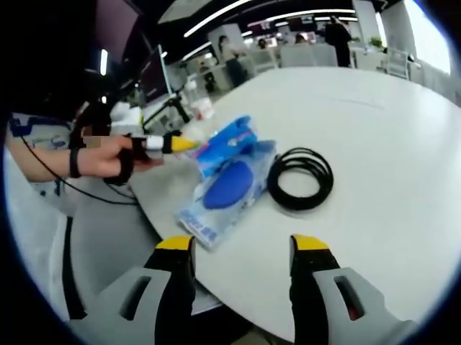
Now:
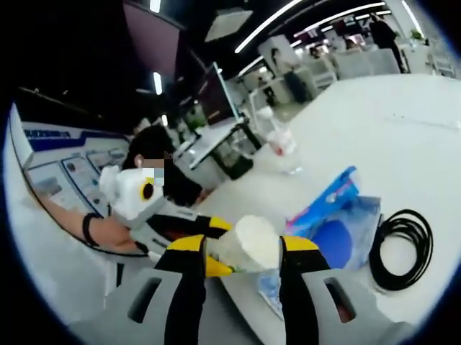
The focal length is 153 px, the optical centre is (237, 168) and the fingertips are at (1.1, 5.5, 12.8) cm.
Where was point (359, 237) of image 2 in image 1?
[258, 170]
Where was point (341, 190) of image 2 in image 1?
[241, 137]
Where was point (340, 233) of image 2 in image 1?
[243, 170]
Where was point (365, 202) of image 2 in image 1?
[262, 145]
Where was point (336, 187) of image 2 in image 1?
[236, 134]
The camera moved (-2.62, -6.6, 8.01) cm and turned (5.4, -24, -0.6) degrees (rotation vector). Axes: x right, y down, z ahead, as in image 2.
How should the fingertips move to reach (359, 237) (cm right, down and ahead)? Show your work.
Match in image 1: (258, 170)
Lens distortion: too large to triangulate
Depth: about 14.1 cm
Right of the camera: about 16.5 cm
Down from the camera: about 9.3 cm
From the fingertips = (right, down, depth) - fingertips = (16.5, 9.3, 14.1) - (1.1, 5.5, 12.8) = (15.4, 3.8, 1.3) cm
Between the fingers? no
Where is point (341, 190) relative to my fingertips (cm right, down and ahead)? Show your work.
Match in image 1: (241, 137)
Lens distortion: too large to triangulate
Depth: about 18.6 cm
Right of the camera: about 15.2 cm
Down from the camera: about 3.3 cm
From the fingertips = (right, down, depth) - fingertips = (15.2, 3.3, 18.6) - (1.1, 5.5, 12.8) = (14.1, -2.2, 5.8) cm
Between the fingers? no
